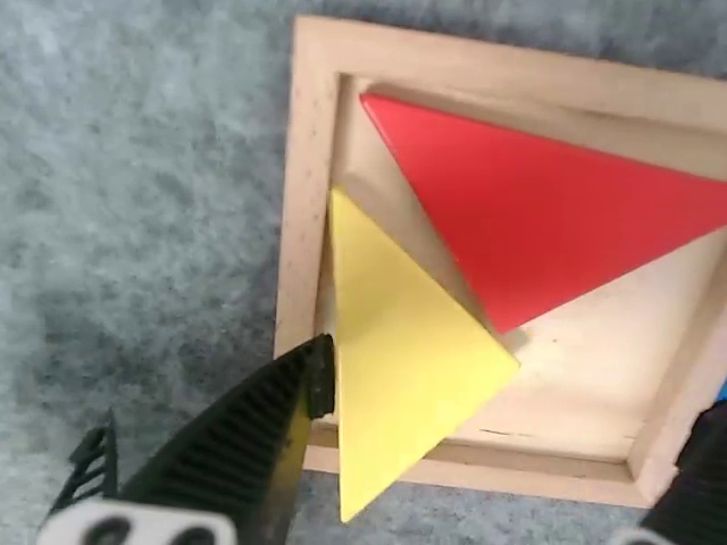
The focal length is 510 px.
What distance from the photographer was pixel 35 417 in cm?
16.9

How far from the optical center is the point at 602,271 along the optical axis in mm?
134

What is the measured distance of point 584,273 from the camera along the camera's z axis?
134mm

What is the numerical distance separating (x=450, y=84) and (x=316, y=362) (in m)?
0.069

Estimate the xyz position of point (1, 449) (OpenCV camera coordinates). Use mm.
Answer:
(-127, 60, 174)

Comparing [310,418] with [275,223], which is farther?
[275,223]

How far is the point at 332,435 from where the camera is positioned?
15.8 cm

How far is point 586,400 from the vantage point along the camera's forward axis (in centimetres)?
15.2

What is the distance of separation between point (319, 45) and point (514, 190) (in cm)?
5.7

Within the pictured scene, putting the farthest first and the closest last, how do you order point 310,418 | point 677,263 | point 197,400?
1. point 197,400
2. point 677,263
3. point 310,418

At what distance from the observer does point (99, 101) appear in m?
0.127

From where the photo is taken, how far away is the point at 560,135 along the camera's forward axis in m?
0.122

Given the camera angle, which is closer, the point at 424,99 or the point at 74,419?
the point at 424,99

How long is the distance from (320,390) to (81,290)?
0.277 ft

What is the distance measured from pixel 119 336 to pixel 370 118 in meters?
0.100

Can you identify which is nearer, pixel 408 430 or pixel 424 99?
pixel 424 99

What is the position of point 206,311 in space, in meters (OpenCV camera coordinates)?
(-0.049, 0.011, 0.150)

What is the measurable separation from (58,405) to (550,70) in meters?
0.174

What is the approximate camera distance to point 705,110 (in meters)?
0.114

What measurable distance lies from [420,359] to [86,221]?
3.89 inches

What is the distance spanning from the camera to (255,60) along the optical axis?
0.400ft

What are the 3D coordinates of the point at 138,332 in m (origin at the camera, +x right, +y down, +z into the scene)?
(-0.071, 0.018, 0.154)

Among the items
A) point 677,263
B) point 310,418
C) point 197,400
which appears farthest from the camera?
point 197,400
